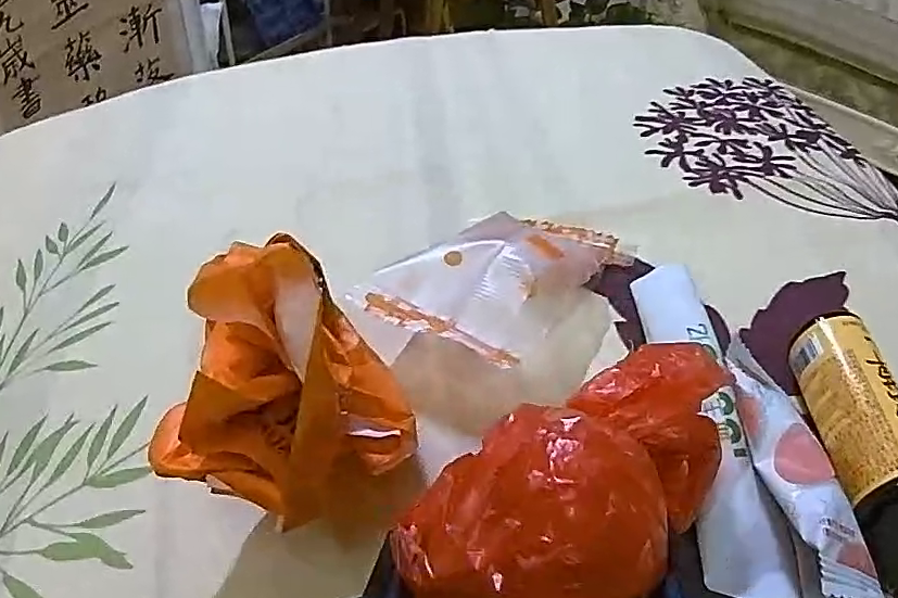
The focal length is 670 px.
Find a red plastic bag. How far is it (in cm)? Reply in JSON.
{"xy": [533, 547], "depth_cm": 9.6}
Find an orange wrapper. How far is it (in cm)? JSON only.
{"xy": [292, 405], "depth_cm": 11.2}
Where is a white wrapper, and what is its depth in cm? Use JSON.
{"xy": [745, 547], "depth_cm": 13.4}
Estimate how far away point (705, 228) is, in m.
0.215
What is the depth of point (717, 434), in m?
0.125
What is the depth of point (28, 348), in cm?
17.6
